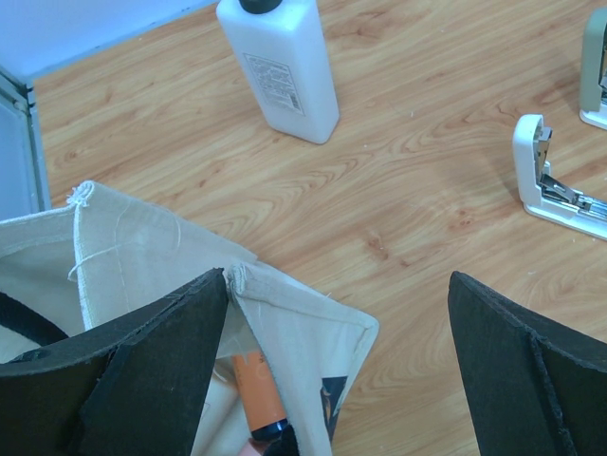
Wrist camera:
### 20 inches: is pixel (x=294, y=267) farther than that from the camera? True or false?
False.

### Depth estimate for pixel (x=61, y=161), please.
~21 inches.

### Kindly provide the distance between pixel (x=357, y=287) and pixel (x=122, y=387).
~13 inches.

